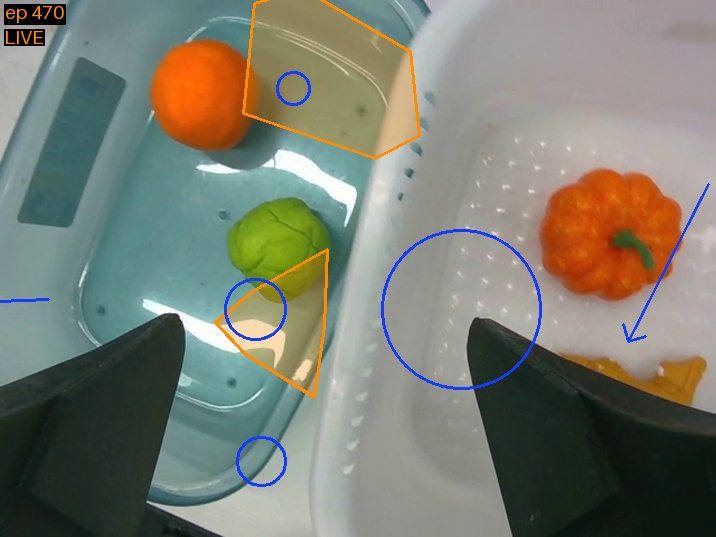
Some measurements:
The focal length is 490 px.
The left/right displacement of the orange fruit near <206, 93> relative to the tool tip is 79 mm left.
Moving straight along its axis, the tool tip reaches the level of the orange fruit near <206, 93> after 207 mm.
